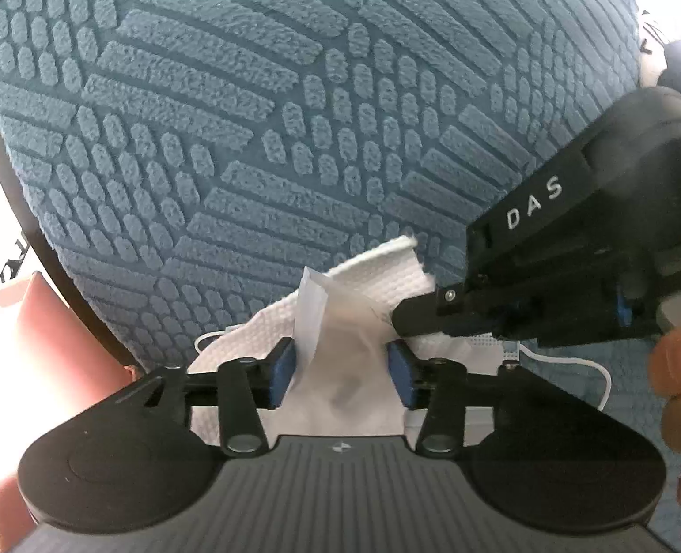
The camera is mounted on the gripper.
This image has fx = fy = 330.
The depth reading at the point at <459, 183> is 120 mm.
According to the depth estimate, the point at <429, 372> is 100 mm from the camera.
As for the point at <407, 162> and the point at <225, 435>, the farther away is the point at <407, 162>.
